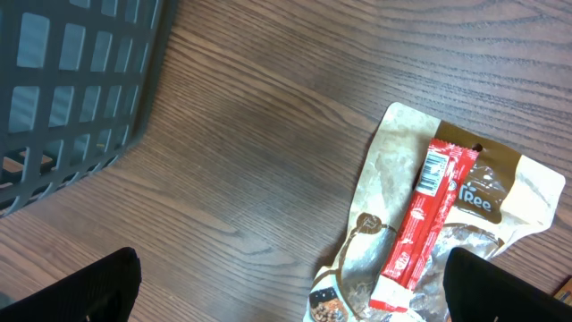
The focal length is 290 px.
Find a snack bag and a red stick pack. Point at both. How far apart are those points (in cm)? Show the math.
Snack bag: at (503, 208), depth ≈ 22.8 cm
Red stick pack: at (450, 160), depth ≈ 21.5 cm
Gap across the image ≈ 6.3 cm
Depth gap = 22.8 - 21.5 = 1.3 cm
Total distance = √(gap across the image² + depth gap²) = √(6.3² + 1.3²) = 6.4 cm
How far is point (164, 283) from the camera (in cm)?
34.6
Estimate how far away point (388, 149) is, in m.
0.248
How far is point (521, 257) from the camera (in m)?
0.257
